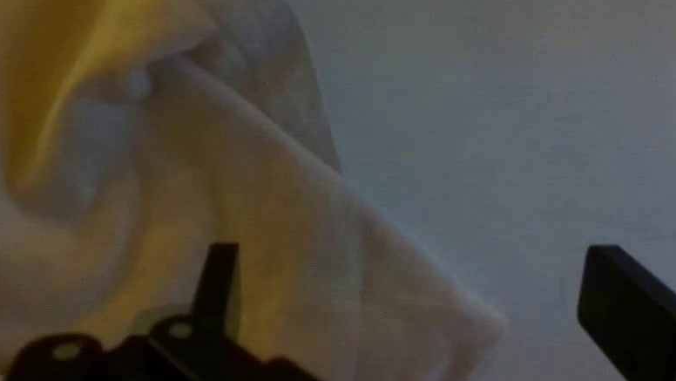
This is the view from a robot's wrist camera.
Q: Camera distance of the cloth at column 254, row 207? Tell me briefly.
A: I'd say 19.4 cm.
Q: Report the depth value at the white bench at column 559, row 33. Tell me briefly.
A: 19.7 cm, roughly.
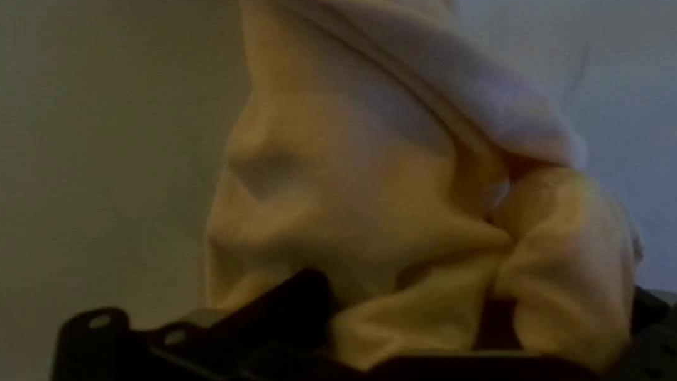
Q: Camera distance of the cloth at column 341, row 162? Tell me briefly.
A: I'd say 11.5 cm.
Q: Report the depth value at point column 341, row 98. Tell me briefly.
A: 11.6 cm, roughly.
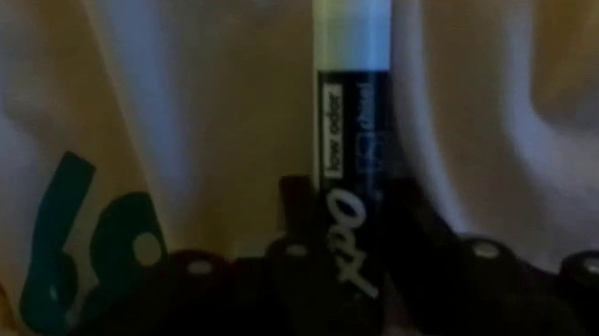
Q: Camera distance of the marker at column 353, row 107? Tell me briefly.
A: I'd say 15.7 cm.
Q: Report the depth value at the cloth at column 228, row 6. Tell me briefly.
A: 17.3 cm, roughly.
